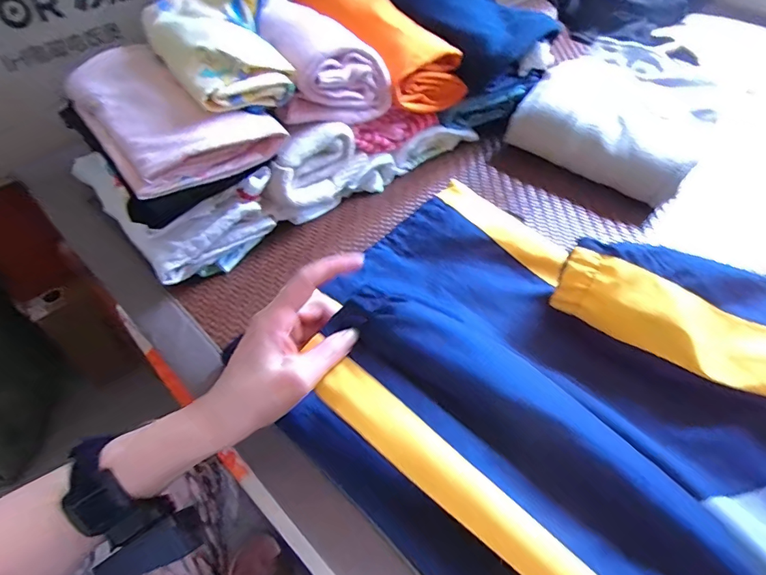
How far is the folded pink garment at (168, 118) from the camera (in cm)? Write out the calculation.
Edges: (119, 46), (216, 181)
Physical size ≈ 16.0 cm
Size in the image = sqrt((216 - 119)^2 + (181 - 46)^2) = 166 px
Focal length ≈ 460 px
Distance from the camera = focal length * physical size / size in the image = 460 * 16.0 / 166 = 44.3 cm
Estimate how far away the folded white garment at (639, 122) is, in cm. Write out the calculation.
Edges: (544, 75), (712, 150)
Physical size ≈ 24.8 cm
Size in the image = sqrt((712 - 544)^2 + (150 - 75)^2) = 184 px
Distance from the camera = focal length * physical size / size in the image = 460 * 24.8 / 184 = 62.0 cm
